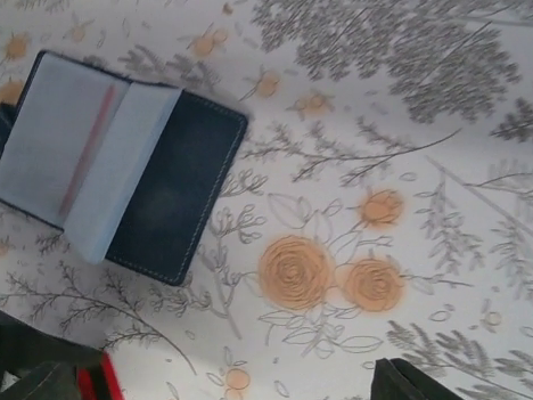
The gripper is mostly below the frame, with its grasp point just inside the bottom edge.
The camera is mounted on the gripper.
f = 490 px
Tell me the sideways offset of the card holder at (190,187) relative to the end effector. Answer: 2.4 cm to the left, more or less.
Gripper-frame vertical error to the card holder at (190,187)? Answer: It's 3.5 cm down in the gripper's frame.
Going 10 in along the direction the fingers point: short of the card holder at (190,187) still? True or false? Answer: False.
